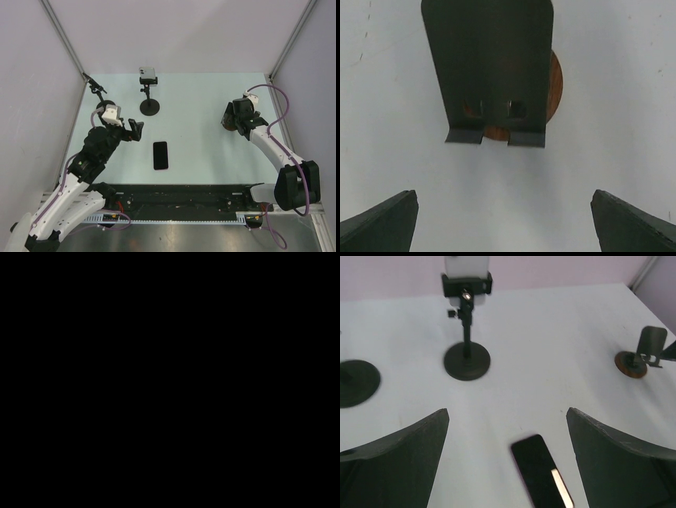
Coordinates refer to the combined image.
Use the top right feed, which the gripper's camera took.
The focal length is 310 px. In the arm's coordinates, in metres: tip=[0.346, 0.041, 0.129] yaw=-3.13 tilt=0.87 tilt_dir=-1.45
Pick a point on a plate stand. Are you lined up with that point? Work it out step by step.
Plate stand: at (487, 61)
Spot straight below the gripper: (521, 180)
Error right in the picture ≈ -0.010 m
Error up in the picture ≈ 0.073 m
Picture right, in the arm's axes = (cos(yaw), sin(yaw)) = (cos(-3.13), sin(-3.13)) = (-1.000, -0.012)
Picture up, in the arm's axes = (-sin(yaw), cos(yaw)) = (0.012, -1.000)
Move = error right · picture right + error up · picture up = -0.010 · (-1.000, -0.012) + 0.073 · (0.012, -1.000) = (0.011, -0.073) m
Target = tip + move = (0.346, 0.041) + (0.011, -0.073) = (0.357, -0.032) m
Length of the move = √(0.011² + (-0.073)²) = 0.074 m
Lined up (within 0.02 m)? 0.074 ≥ 0.02, so no
